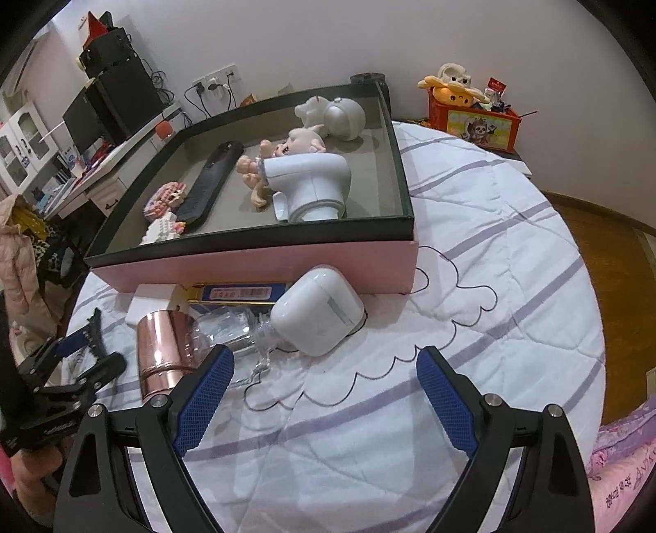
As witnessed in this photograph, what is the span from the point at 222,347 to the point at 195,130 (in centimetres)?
32.2

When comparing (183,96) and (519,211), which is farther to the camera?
(183,96)

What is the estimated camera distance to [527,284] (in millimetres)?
123

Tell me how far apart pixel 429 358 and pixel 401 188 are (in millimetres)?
82

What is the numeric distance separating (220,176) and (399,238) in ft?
0.715

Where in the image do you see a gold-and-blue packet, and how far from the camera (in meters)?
(238, 293), 0.148 meters

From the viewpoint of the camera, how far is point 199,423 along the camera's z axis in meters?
0.075

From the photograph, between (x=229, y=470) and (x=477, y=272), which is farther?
(x=477, y=272)

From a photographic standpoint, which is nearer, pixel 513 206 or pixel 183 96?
pixel 513 206

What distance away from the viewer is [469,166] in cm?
18.7

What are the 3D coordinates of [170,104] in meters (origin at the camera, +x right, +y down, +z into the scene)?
(-0.751, -0.869, 0.846)

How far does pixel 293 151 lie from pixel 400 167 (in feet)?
0.305

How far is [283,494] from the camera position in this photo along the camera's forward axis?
3.70 inches

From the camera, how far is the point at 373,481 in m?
0.092

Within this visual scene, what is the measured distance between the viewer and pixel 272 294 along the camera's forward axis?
0.142 m

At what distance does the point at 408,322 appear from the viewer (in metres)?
0.134

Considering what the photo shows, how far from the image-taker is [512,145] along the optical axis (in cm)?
62.5

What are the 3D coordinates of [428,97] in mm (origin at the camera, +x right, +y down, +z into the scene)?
(426, -745, 759)

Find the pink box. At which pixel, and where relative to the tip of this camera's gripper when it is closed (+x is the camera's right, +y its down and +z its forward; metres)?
(267, 264), offset (-0.031, -0.045, 0.003)

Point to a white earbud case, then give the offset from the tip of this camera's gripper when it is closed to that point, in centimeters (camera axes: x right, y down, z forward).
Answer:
(317, 308), offset (-0.3, -2.4, -1.4)
